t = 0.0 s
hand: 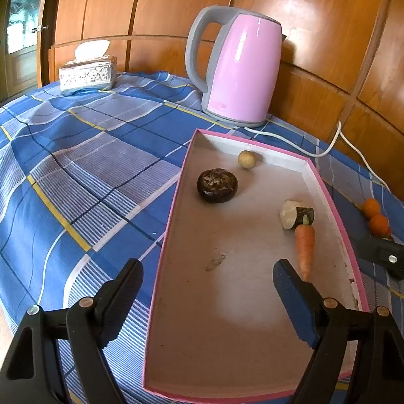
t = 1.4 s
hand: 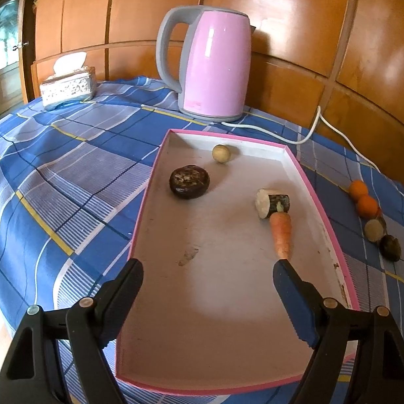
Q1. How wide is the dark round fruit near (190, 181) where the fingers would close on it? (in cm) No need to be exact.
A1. ~4 centimetres

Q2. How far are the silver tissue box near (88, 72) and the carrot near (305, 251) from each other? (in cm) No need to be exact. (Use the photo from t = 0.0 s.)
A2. ~64 centimetres

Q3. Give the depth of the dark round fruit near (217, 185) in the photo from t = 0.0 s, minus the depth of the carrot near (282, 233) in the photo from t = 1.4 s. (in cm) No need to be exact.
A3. 3 centimetres

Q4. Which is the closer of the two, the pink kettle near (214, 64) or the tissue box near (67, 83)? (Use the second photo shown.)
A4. The pink kettle

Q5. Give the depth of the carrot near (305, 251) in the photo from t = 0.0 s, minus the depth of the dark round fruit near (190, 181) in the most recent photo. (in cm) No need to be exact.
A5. -4 centimetres

